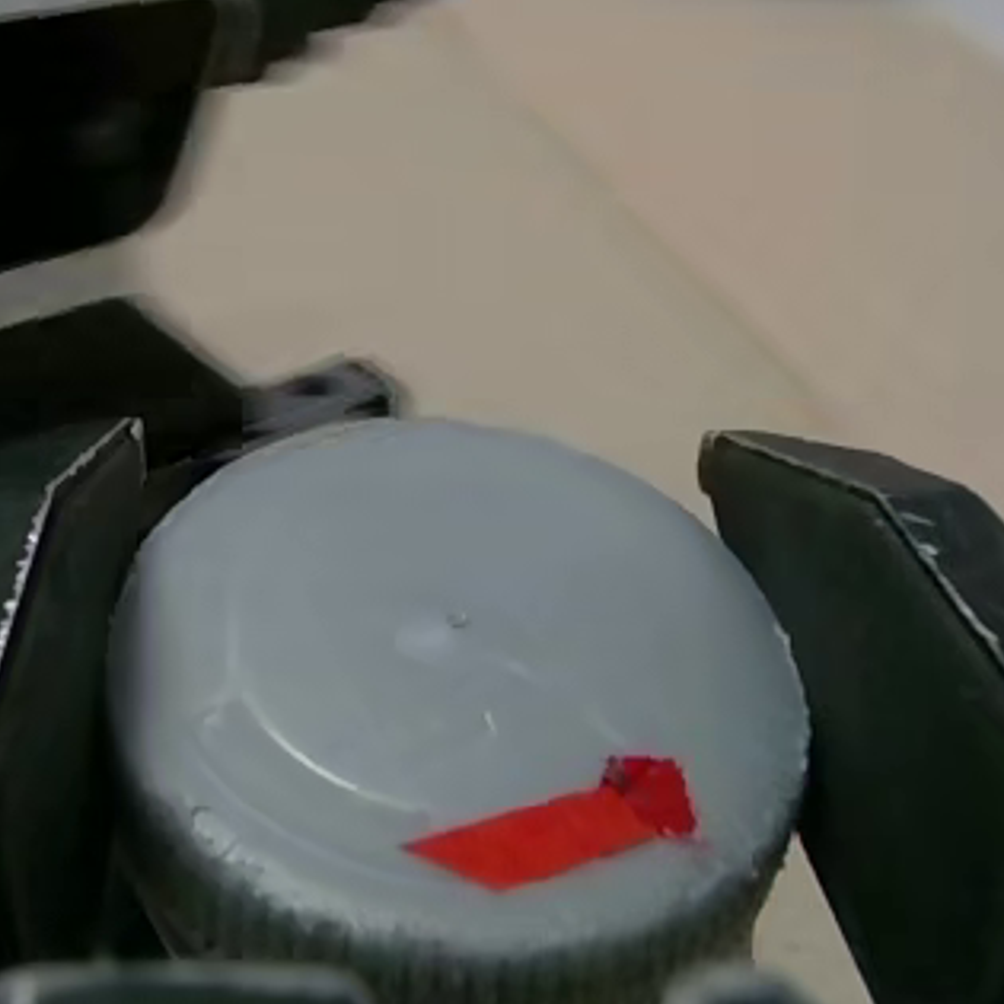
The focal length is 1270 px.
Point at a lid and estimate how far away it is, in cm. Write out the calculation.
Pixel: (454, 699)
Edges: (119, 611), (784, 845)
Size in pixels = sqrt((784 - 119)**2 + (845 - 611)**2) = 705 px
Physical size ~ 4.3 cm
Depth = focal length * physical size / size in pixels = 1270 * 4.3 / 705 = 7.7 cm
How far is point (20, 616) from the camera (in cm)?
6.8
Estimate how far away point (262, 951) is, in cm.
6.8
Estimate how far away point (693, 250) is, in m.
0.485
